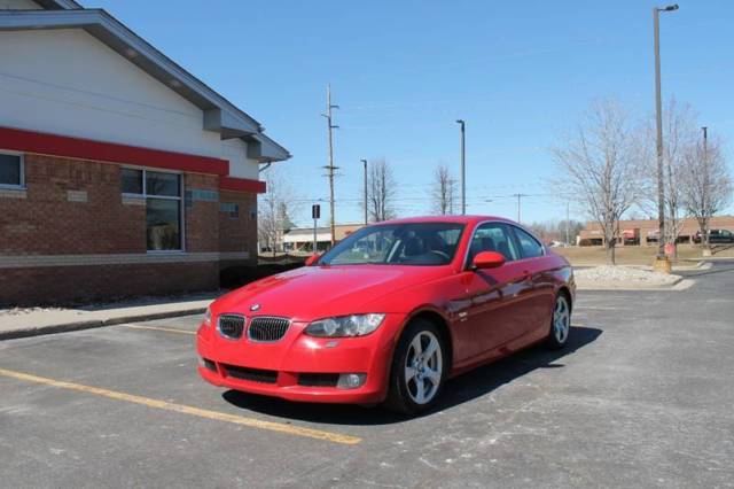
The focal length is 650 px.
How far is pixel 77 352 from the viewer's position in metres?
8.02

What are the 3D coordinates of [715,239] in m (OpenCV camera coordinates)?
(36.17, -0.54, 67.19)

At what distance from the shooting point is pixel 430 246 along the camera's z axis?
19.4 ft

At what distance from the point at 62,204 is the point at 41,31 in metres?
3.30

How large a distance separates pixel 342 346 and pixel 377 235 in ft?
6.83

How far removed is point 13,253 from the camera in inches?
461

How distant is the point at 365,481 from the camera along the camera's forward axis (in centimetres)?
364

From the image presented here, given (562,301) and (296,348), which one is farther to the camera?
(562,301)

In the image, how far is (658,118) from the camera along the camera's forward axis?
21297 millimetres

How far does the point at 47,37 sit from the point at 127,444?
35.1 feet

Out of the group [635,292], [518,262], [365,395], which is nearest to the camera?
[365,395]

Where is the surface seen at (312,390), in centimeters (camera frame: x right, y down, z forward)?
(-38, 101, 448)

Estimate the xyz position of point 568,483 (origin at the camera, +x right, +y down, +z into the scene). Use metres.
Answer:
(1.11, 1.31, 3.55)

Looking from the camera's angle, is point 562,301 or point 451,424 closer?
point 451,424

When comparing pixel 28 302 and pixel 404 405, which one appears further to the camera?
pixel 28 302

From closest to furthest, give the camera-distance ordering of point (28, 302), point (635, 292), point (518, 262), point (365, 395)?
point (365, 395) < point (518, 262) < point (28, 302) < point (635, 292)

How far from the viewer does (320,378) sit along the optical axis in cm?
451

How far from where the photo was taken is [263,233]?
2480 inches

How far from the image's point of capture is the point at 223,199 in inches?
786

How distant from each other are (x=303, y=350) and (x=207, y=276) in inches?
461

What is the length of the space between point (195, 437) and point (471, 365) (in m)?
2.36

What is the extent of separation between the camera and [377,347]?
451cm

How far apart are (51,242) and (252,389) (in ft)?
30.6
